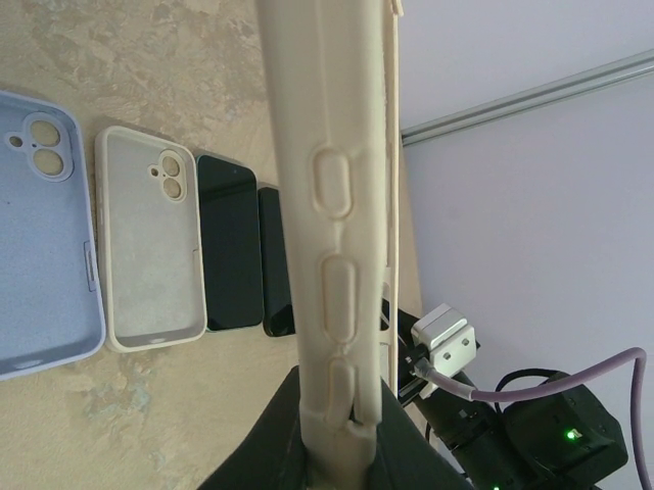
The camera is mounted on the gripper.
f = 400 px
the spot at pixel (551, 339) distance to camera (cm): 70.3
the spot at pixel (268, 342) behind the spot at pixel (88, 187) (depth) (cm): 12.8
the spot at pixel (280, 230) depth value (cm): 40.4
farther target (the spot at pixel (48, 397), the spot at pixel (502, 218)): spot at pixel (502, 218)
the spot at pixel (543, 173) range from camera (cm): 73.4
